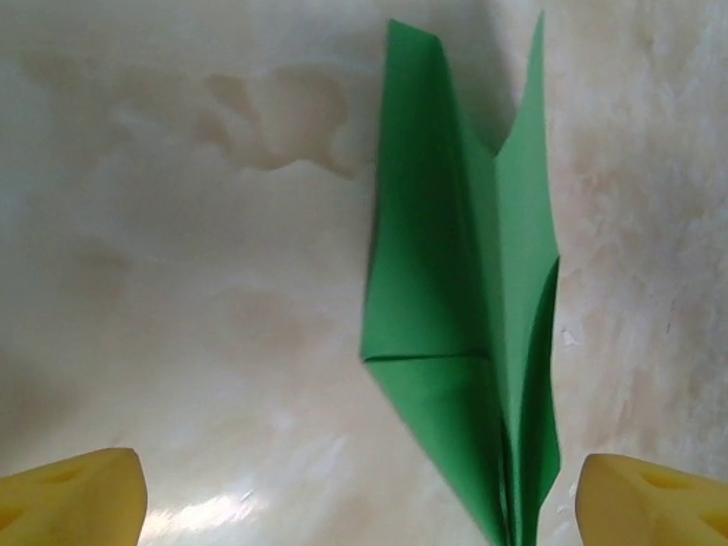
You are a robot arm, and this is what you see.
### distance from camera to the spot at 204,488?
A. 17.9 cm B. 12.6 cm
B.

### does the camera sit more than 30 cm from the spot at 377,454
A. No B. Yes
A.

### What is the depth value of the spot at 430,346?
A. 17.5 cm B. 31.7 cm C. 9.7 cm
A.

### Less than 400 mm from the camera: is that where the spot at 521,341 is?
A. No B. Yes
B.

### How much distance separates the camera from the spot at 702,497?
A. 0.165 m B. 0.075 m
B.

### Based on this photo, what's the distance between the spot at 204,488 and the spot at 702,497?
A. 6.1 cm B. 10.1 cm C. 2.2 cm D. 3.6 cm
B.

